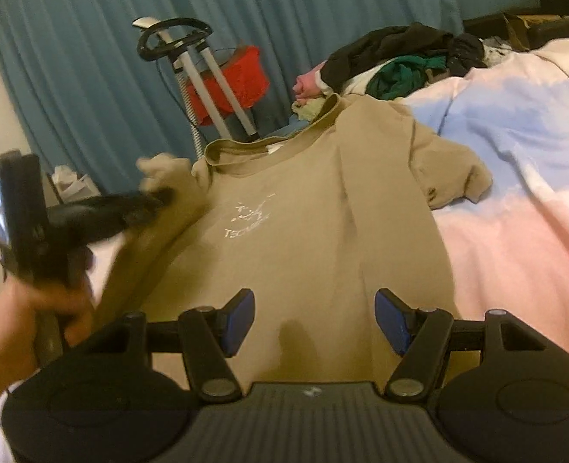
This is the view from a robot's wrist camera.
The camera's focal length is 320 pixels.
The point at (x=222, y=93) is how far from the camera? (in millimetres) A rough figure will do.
1098 mm
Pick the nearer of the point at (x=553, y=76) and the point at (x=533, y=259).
The point at (x=533, y=259)
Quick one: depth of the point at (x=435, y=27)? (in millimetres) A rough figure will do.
1141 mm
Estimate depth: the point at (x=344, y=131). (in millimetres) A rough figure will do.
336 mm
